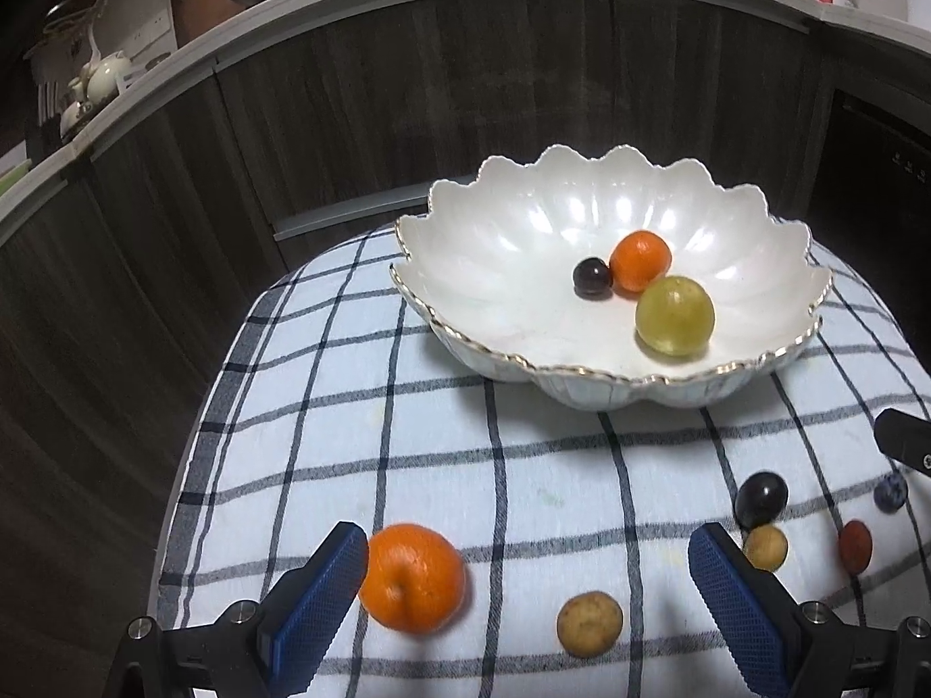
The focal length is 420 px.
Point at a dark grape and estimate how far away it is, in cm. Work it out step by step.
Position in the image: (591, 278)
Edge pixels: (590, 257), (595, 300)
Apparent size = √((595 − 590)² + (300 − 257)²) = 43 px
Actual size ≈ 2.9 cm
Distance from the camera = focal length × actual size ÷ apparent size = 420 × 2.9 ÷ 43 = 28.3 cm
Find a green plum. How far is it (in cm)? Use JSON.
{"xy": [673, 314], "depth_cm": 21.3}
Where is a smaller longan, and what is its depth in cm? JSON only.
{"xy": [765, 546], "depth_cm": 15.2}
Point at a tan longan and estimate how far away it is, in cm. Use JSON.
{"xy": [589, 624], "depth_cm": 13.9}
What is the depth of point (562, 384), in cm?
16.7
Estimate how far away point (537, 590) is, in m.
0.17
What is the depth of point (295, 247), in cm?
60.7
